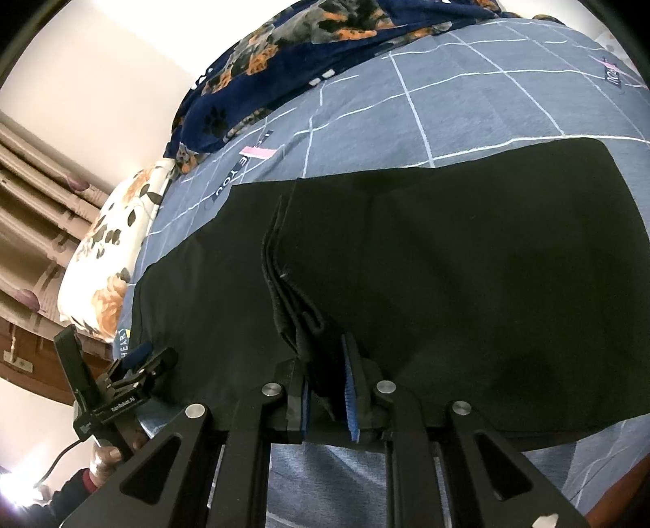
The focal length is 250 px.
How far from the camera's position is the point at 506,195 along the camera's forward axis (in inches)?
4.39

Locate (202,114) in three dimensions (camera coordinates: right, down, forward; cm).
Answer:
(-26.0, -34.7, 40.7)

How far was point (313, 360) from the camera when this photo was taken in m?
0.097

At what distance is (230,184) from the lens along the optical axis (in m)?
0.342

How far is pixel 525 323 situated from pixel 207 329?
0.245 meters

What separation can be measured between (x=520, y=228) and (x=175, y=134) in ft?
2.640

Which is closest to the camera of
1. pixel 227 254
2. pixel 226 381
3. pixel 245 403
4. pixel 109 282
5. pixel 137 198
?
pixel 245 403

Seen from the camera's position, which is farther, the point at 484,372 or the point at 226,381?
the point at 226,381

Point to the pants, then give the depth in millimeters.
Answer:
(467, 264), 117 millimeters

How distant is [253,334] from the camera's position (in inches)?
7.21

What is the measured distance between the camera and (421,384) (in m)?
0.111

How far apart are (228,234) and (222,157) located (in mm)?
283

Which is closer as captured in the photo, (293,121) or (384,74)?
(384,74)

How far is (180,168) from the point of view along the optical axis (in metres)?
0.539

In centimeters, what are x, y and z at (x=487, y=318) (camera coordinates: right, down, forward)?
(8.2, 2.1, 10.5)

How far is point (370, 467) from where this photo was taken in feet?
0.344

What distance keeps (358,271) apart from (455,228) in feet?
0.201

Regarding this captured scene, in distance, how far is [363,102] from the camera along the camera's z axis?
0.788ft
